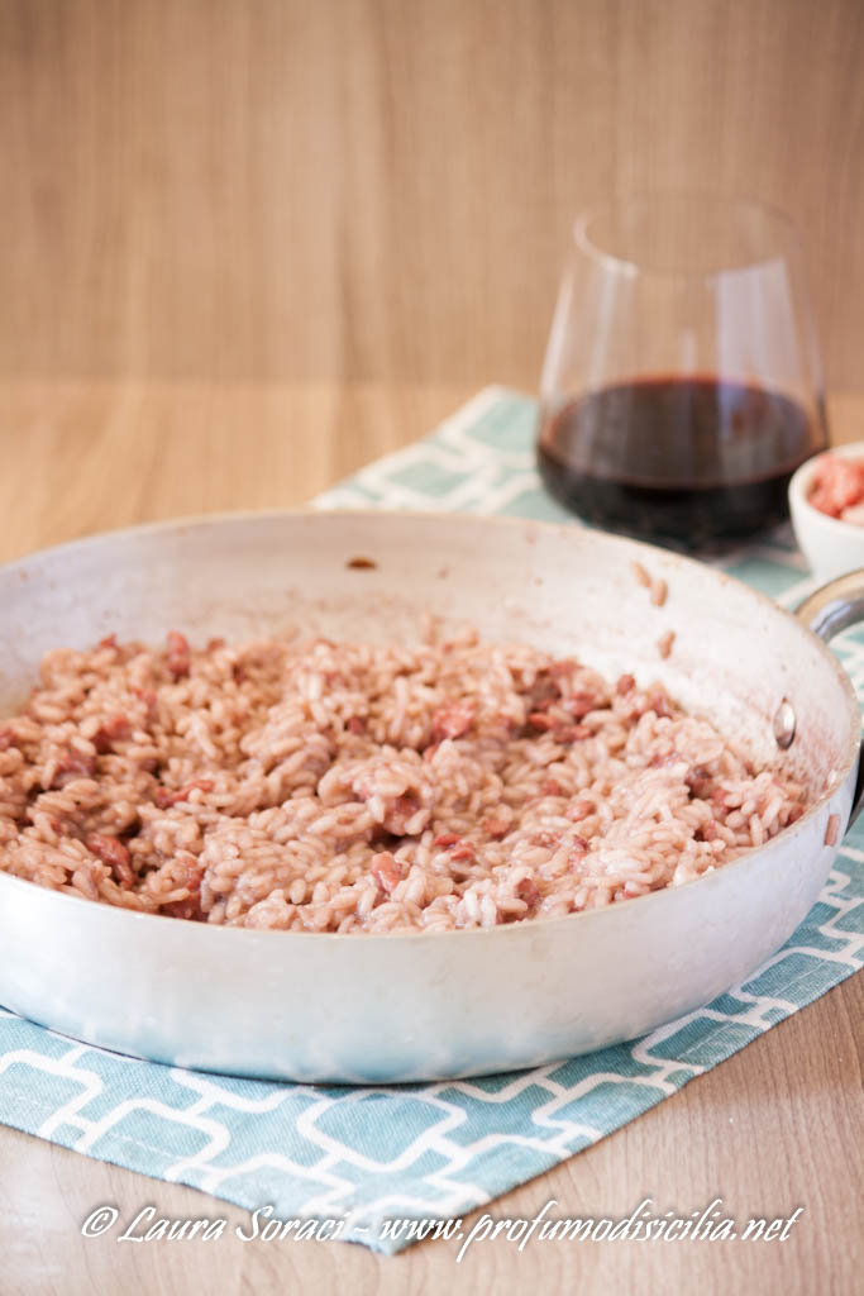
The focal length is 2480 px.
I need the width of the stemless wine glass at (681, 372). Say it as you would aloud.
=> Nine centimetres.
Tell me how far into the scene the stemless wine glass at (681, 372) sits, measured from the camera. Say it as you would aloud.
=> Eighty-two centimetres.
